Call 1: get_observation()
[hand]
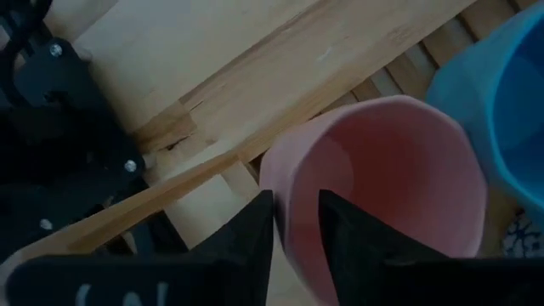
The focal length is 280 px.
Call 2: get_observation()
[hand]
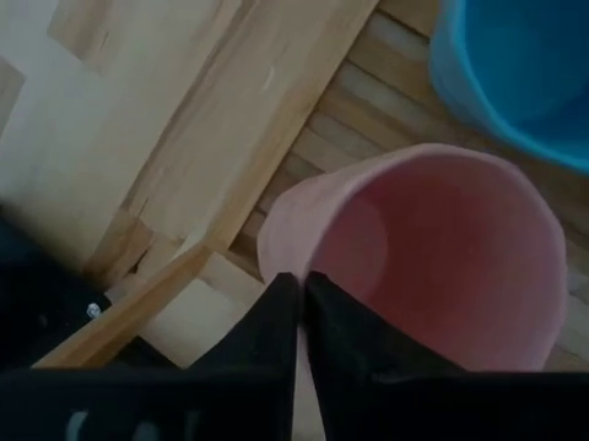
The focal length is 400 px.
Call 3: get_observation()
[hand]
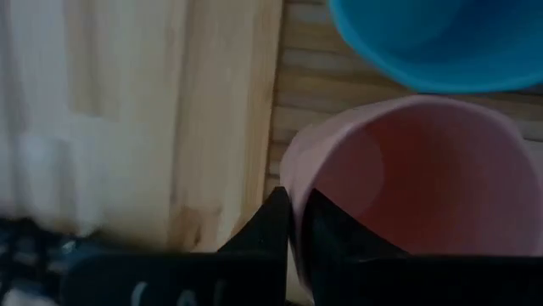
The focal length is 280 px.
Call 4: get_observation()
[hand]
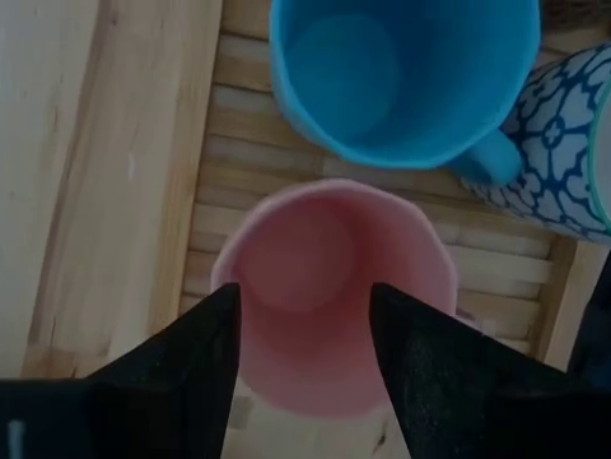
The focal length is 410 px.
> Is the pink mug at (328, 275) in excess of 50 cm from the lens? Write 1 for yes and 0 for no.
0
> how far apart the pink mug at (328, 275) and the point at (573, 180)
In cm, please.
Approximately 11.9 cm.
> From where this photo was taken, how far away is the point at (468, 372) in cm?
Approximately 6.6 cm.
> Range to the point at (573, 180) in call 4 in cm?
Approximately 15.0 cm.
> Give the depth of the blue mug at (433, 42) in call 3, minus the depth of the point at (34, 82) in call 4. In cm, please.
-4.9 cm.
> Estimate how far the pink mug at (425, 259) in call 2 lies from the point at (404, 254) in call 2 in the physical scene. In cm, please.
Approximately 1.3 cm.
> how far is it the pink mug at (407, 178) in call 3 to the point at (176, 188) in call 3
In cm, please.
Approximately 17.2 cm.
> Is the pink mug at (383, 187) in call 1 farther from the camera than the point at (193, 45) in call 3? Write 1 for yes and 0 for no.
0
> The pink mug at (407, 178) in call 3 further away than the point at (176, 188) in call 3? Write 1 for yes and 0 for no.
0
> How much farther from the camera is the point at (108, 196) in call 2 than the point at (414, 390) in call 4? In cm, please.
15.7 cm.
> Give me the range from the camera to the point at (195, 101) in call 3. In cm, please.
Approximately 19.9 cm.
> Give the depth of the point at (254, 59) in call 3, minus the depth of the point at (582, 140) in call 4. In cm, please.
3.5 cm.
